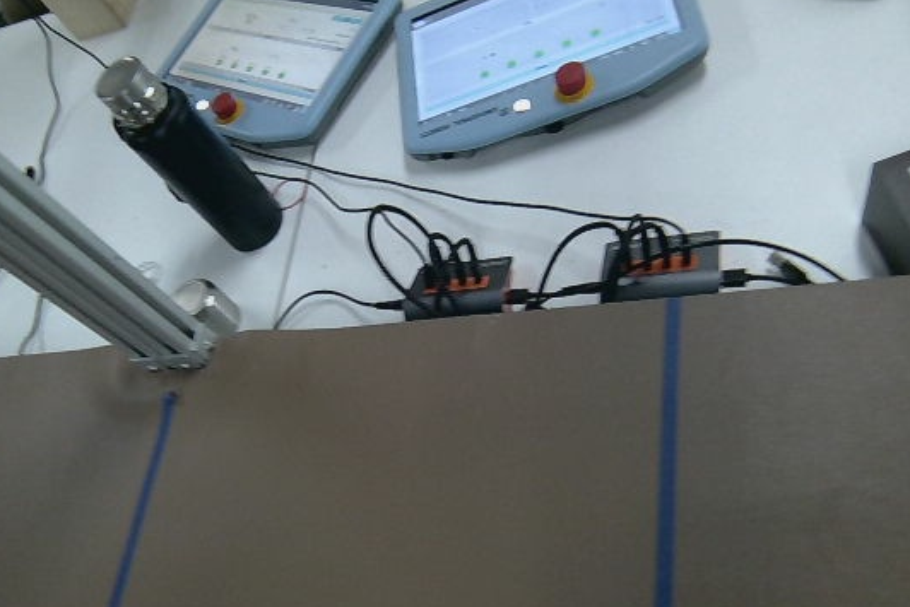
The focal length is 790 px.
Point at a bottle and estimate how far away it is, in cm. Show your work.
Position in the image: (156, 122)
Opposite edges: (107, 68), (271, 238)
Apparent size = √((271 - 107)² + (238 - 68)²) = 236 px
Real size ≈ 22.8 cm
Distance = focal length × real size / apparent size = 790 × 22.8 / 236 = 76.3 cm
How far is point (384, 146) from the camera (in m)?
0.848
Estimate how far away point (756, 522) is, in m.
0.463
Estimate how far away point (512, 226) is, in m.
0.743
